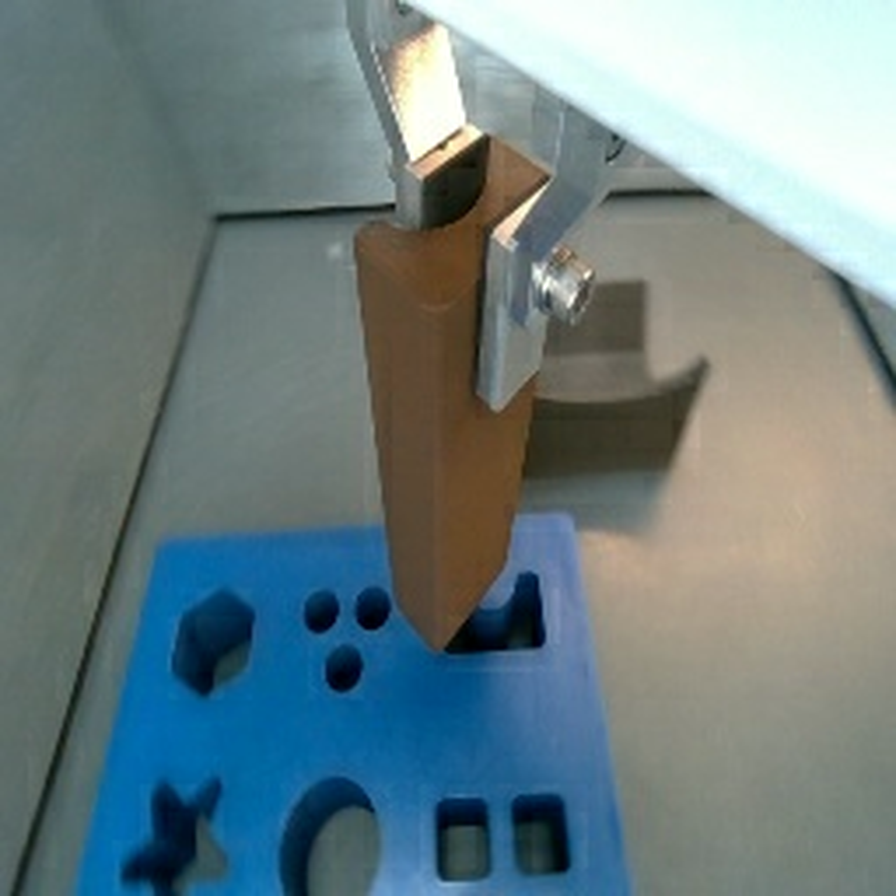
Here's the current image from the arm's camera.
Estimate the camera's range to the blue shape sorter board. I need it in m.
0.261
